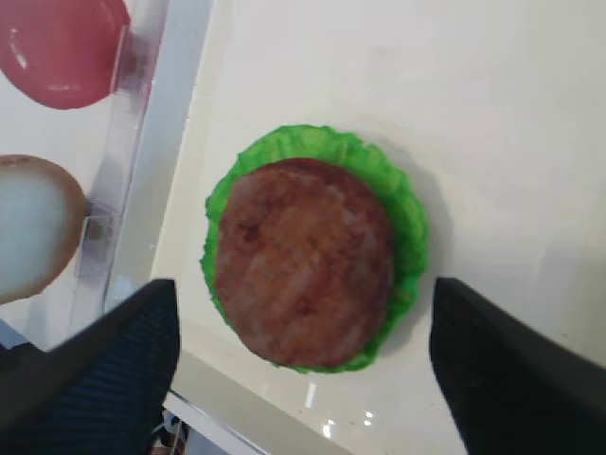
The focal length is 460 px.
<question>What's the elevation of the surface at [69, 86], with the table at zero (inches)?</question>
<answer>1.6 inches</answer>
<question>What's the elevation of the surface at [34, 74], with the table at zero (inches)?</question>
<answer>2.4 inches</answer>
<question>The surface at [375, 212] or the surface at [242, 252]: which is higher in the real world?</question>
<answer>the surface at [242, 252]</answer>
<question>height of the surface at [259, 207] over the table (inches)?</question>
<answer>2.5 inches</answer>
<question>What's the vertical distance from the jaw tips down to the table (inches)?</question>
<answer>4.2 inches</answer>
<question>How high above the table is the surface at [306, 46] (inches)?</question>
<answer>0.0 inches</answer>
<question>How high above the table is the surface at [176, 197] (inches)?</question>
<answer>0.0 inches</answer>
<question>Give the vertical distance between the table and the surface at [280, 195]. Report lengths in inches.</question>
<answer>2.4 inches</answer>
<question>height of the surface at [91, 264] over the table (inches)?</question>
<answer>0.8 inches</answer>
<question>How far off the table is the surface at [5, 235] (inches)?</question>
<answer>2.5 inches</answer>
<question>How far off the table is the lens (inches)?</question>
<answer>8.3 inches</answer>
